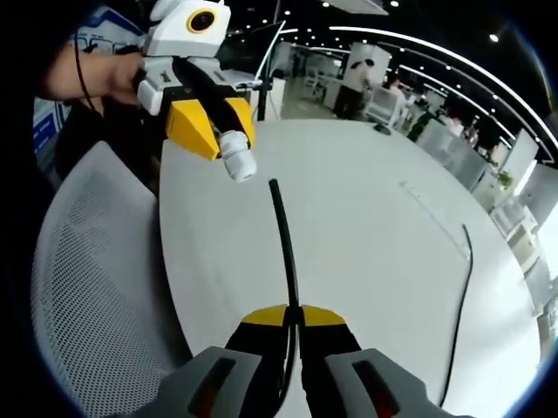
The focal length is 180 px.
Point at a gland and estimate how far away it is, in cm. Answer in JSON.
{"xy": [237, 157], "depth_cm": 10.6}
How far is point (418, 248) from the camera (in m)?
0.298
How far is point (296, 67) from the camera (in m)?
3.822
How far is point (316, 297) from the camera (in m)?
0.218
